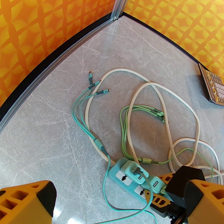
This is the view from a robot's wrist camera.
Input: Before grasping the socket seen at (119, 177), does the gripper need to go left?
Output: no
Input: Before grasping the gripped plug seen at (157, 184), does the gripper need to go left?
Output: no
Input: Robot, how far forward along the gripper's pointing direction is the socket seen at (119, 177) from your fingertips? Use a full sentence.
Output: The remaining forward travel before the fingers are even with the socket seen at (119, 177) is 0.124 m.
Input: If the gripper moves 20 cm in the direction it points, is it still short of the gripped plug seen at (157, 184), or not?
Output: no
